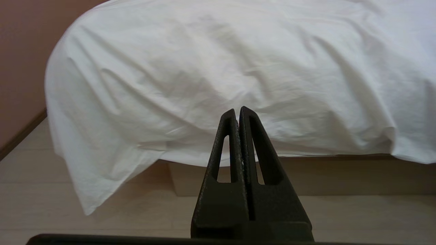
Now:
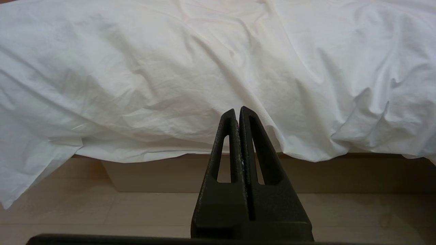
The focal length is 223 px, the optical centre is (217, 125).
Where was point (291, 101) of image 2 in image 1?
[414, 101]
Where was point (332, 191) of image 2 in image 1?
[400, 193]
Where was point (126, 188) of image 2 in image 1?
[188, 192]
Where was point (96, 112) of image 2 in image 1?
[200, 116]
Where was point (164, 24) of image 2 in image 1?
[277, 24]
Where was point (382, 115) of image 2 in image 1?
out of view
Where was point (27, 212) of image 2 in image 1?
[90, 217]
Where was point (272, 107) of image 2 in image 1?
[392, 108]
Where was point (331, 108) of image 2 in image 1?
out of view
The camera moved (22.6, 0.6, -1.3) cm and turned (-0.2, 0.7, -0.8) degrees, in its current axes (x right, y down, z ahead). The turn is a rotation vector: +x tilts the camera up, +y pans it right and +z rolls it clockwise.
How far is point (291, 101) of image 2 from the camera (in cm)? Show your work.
Same point in image 1: (414, 101)
Lens distortion: small
With the camera's turn undone = (414, 101) rotated by (0.2, -0.7, 0.8) degrees = (410, 103)
Parallax in x = 410 - 291 = 119 px
Pixels from centre = 410 - 217 = 193 px
Depth = (focal length * move right - pixels from centre * move ahead) / parallax = (223 * 22.6 - 193 * (-1.3)) / 119 = (5039.8 - (-250.9)) / 119 = 5290.7 / 119 = 44.5 cm
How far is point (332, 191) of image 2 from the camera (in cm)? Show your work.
Same point in image 1: (400, 193)
Lens distortion: small
With the camera's turn undone = (400, 193) rotated by (0.2, -0.7, 0.8) degrees = (394, 194)
Parallax in x = 394 - 332 = 62 px
Pixels from centre = 394 - 217 = 177 px
Depth = (focal length * move right - pixels from centre * move ahead) / parallax = (223 * 22.6 - 177 * (-1.3)) / 62 = (5039.8 - (-230.1)) / 62 = 5269.9 / 62 = 85.0 cm
